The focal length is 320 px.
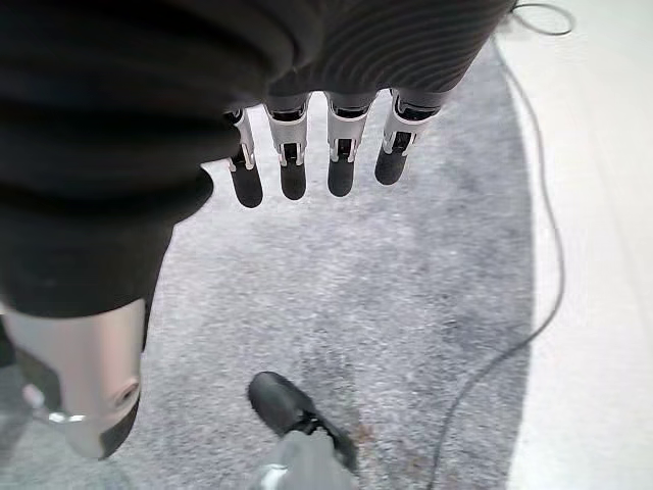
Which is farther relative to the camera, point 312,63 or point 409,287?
point 409,287

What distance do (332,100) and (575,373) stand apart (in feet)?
2.13

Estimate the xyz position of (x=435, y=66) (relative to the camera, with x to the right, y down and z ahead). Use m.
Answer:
(0.038, -0.060, 0.099)

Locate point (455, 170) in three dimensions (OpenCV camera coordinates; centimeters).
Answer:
(31.9, -20.1, 71.6)

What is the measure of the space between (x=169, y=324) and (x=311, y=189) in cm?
39.1

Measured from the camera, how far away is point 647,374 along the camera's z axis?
0.53 m

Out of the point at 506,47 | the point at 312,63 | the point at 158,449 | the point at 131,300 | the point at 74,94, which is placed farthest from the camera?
the point at 506,47

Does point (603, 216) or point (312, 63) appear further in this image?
point (603, 216)

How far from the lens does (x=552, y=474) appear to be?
1.545 ft

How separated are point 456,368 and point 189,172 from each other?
0.58 meters

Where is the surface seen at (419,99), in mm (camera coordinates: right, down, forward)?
(40, -60, 119)

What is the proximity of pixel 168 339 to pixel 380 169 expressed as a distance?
1.705ft

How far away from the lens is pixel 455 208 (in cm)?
67.4

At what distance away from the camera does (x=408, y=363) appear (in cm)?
54.4

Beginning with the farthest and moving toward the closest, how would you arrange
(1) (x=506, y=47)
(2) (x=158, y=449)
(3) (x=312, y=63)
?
(1) (x=506, y=47)
(2) (x=158, y=449)
(3) (x=312, y=63)

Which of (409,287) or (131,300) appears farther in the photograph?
(409,287)

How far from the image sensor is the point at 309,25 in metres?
0.07

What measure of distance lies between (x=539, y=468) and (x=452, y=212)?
0.45 m

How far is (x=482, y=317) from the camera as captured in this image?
575mm

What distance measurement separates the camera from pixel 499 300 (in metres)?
0.59

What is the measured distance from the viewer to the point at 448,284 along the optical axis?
23.74 inches

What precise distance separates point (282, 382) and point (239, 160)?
17.50 inches

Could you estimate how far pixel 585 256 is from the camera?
0.62 metres
